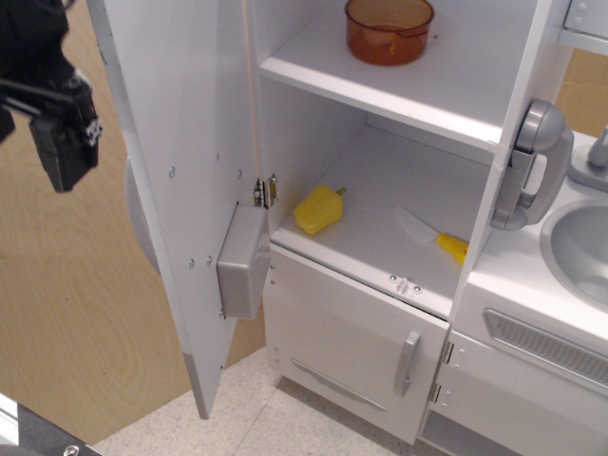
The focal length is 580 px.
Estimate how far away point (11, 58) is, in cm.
24.7
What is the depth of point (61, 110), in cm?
25.1
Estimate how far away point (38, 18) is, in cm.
25.1
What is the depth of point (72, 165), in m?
0.287
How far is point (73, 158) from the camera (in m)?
0.285
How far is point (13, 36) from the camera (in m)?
0.243
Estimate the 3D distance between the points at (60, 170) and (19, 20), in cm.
6.7
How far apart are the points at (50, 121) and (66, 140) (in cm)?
1.2
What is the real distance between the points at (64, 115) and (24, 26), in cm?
4.0
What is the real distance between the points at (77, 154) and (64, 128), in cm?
3.2
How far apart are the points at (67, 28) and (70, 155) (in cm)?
5.9
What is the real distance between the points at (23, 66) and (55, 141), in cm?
3.4
